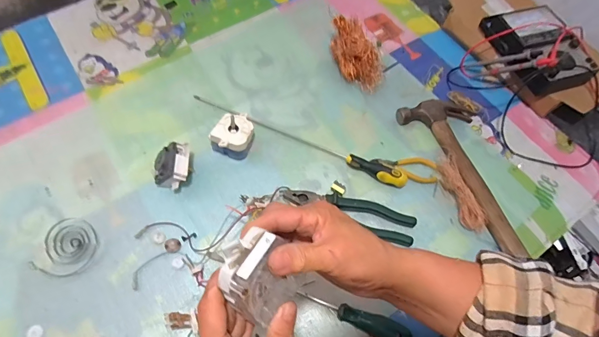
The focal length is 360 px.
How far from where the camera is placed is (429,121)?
1.996 ft

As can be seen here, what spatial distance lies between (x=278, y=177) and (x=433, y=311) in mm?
325

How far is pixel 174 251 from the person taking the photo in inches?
20.23

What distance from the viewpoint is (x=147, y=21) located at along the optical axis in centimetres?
70.9

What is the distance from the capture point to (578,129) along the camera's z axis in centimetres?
64.8

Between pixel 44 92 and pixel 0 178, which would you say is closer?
pixel 0 178

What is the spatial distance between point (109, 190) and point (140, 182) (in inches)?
1.89

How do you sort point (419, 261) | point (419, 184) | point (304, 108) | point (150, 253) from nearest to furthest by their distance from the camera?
point (419, 261)
point (150, 253)
point (419, 184)
point (304, 108)

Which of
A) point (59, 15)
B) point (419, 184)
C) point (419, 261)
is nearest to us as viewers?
point (419, 261)

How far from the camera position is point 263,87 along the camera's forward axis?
2.141ft

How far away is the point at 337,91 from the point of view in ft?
2.153

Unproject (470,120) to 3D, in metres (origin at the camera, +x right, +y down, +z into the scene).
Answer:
(0.298, -0.082, 0.624)

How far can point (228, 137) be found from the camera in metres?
0.557

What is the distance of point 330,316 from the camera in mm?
480

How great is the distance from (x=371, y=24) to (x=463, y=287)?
1.943 ft

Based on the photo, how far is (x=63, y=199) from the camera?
54.8cm

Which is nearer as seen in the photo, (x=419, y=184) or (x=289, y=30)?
(x=419, y=184)

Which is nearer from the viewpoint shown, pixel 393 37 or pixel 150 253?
pixel 150 253

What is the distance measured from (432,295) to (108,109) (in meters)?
0.587

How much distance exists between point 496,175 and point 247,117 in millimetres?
416

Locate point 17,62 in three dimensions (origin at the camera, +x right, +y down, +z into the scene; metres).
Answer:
(-0.520, -0.195, 0.662)

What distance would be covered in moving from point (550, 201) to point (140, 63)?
0.743 meters

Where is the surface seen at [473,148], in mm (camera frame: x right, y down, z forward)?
(290, -33, 600)
